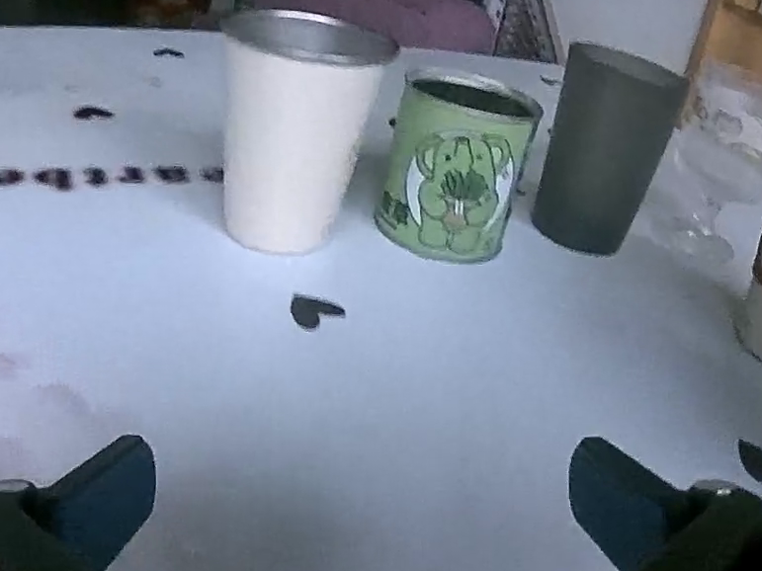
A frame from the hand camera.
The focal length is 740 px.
If a curtain were drawn across the photo starting from the right edge, would the grey tumbler be hidden before the centre is? -> yes
If this photo were mirrored horizontally, which would appear on the left, the grey tumbler or the white steel cup? -> the grey tumbler
